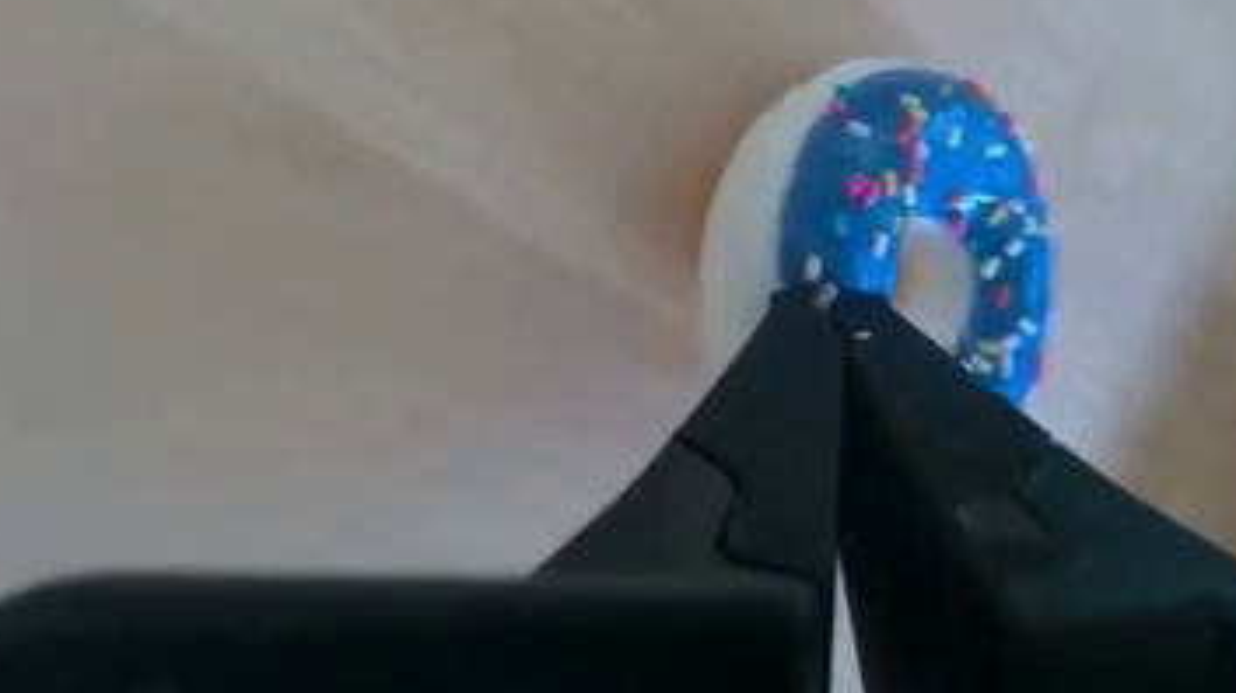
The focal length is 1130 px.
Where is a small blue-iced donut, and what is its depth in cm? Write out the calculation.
Position in the image: (880, 159)
Edges: (714, 206), (1049, 241)
Size in pixels = √((1049 - 714)² + (241 - 206)²) = 337 px
Physical size ≈ 4.1 cm
Depth = focal length · physical size / size in pixels = 1130 · 4.1 / 337 = 13.7 cm
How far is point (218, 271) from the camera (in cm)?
11.9
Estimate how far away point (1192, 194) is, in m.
0.17
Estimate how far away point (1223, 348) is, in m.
0.17
